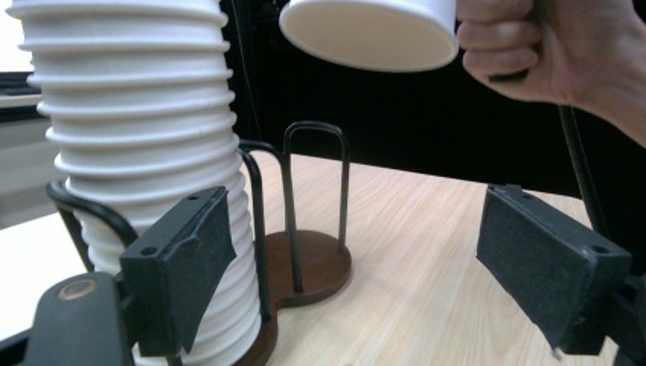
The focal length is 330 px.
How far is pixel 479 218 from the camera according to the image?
0.397m

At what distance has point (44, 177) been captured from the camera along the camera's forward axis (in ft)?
4.071

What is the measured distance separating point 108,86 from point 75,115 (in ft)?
0.063

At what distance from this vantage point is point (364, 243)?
35.1cm

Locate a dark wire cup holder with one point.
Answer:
(305, 264)

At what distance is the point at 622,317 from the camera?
0.204 feet

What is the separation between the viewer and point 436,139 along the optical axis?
978mm

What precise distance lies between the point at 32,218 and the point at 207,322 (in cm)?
146.5

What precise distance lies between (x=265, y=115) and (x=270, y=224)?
4.715 ft

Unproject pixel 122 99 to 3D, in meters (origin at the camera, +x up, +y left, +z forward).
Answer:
(0.034, 0.082, 0.134)

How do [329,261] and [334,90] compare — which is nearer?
[329,261]

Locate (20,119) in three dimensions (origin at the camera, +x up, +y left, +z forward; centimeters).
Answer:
(20.3, 96.6, 104.7)

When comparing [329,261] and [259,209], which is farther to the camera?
[329,261]

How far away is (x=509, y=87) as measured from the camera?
23.6cm

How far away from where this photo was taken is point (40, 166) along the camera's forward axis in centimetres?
122.4

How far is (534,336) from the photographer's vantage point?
0.757ft

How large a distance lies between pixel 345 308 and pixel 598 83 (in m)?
0.230

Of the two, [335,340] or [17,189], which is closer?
[335,340]
